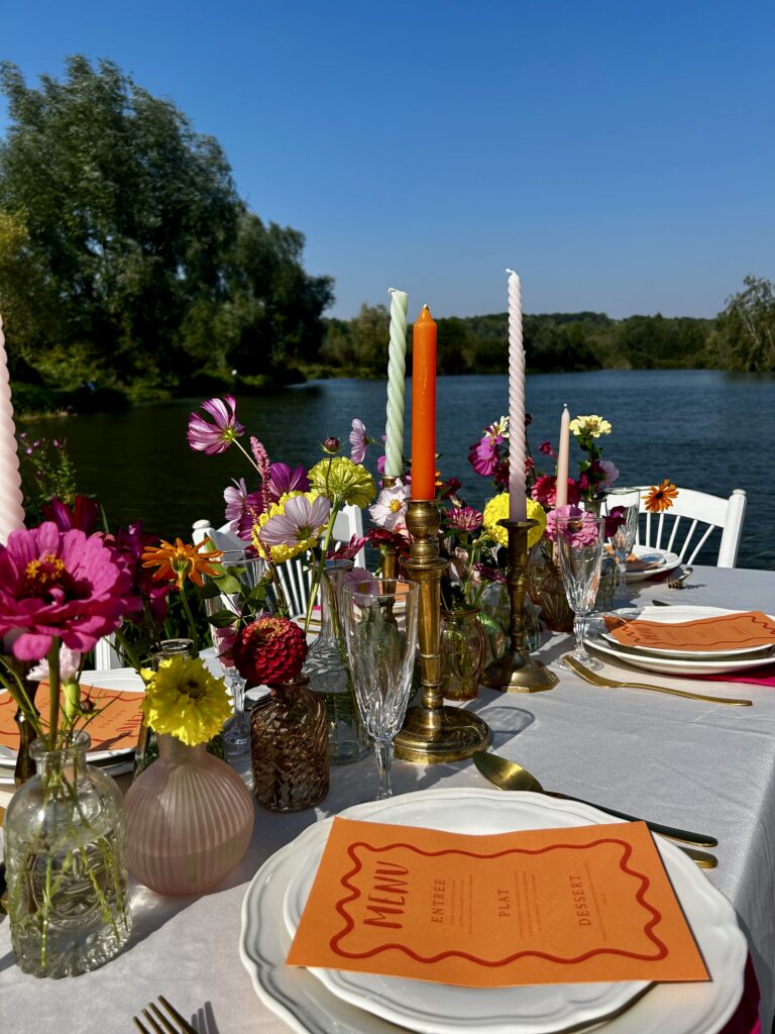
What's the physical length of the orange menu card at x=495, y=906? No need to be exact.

22 cm

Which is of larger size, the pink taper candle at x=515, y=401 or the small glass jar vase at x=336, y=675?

the pink taper candle

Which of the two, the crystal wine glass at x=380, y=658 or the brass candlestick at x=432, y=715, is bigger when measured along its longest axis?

the brass candlestick

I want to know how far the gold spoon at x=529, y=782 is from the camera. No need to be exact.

76 cm

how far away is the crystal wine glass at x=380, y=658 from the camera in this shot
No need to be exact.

73 cm

